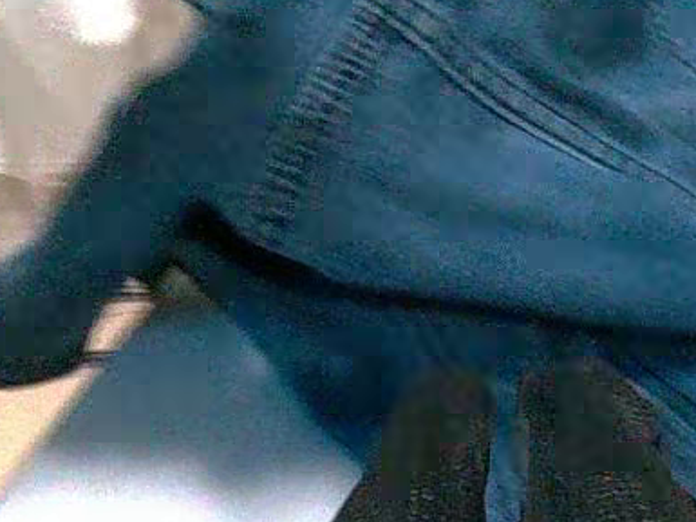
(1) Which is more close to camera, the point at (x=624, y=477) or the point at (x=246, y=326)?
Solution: The point at (x=624, y=477)
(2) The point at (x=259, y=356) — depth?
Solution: 19.9 centimeters
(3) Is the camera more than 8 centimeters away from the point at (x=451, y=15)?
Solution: Yes
